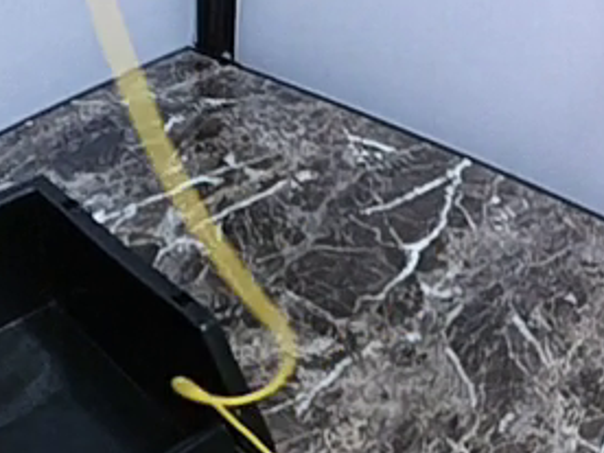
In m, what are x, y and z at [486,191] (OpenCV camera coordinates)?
(0.133, -0.026, 0.531)

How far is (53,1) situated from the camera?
23.19 inches

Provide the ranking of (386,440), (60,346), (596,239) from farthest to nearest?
(596,239) → (60,346) → (386,440)

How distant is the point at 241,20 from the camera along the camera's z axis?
2.471ft

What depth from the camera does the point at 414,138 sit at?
0.587 meters

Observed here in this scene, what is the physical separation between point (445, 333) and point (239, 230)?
14.6 centimetres

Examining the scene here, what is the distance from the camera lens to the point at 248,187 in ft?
1.690

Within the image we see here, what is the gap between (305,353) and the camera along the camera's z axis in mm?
393

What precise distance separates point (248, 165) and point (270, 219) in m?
0.067

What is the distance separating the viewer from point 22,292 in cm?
38.6

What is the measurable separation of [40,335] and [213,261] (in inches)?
4.51

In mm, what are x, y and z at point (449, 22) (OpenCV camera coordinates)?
(124, -172, 611)

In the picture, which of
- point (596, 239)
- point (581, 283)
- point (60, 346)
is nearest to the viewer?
point (60, 346)

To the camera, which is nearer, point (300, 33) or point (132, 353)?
point (132, 353)

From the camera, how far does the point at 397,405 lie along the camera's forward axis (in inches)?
14.43

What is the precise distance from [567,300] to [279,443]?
0.678ft

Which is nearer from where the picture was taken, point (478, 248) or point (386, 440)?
point (386, 440)

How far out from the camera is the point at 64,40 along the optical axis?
619mm

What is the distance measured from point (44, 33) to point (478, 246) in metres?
0.392

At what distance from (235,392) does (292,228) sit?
0.640ft

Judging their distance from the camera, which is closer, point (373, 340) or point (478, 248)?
point (373, 340)

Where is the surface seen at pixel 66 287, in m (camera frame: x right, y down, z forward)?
(-0.125, 0.032, 0.386)

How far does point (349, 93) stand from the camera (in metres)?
0.713
